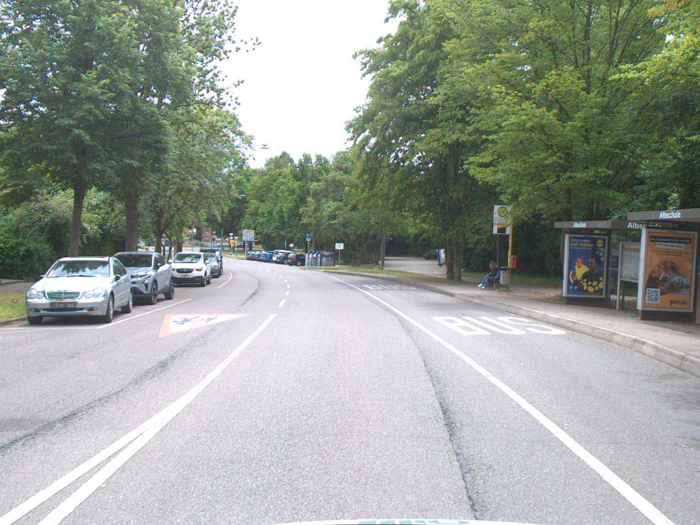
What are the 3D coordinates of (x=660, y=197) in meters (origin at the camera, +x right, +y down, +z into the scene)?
(13.15, -2.61, 29.42)

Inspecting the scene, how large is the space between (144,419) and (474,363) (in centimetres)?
492

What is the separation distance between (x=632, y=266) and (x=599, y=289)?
6.37 feet

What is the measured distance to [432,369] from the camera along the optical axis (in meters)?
9.56

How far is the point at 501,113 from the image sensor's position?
2401cm

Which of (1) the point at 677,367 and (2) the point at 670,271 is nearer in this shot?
(1) the point at 677,367

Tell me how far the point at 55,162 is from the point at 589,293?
60.5 ft

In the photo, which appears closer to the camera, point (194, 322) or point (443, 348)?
point (443, 348)

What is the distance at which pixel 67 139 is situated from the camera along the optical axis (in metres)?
20.5

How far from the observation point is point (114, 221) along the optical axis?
124ft

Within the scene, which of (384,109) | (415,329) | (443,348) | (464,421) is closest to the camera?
(464,421)

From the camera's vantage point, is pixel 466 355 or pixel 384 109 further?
pixel 384 109

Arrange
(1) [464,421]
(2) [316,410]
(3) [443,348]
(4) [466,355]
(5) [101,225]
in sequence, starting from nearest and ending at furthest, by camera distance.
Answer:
(1) [464,421], (2) [316,410], (4) [466,355], (3) [443,348], (5) [101,225]

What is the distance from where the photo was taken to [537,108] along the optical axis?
69.1 ft

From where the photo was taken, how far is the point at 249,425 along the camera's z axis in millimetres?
6629

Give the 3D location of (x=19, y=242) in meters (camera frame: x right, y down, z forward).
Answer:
(-13.58, -0.78, 29.54)

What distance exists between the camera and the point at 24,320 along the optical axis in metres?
16.5

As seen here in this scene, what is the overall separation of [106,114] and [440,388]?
16.5 meters

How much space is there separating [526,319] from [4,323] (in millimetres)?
11642

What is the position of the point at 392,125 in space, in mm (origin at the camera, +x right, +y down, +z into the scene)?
(2197, -6686, 36148)

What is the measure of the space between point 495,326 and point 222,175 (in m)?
27.2

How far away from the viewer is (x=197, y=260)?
3378 cm

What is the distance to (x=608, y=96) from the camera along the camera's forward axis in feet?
73.8
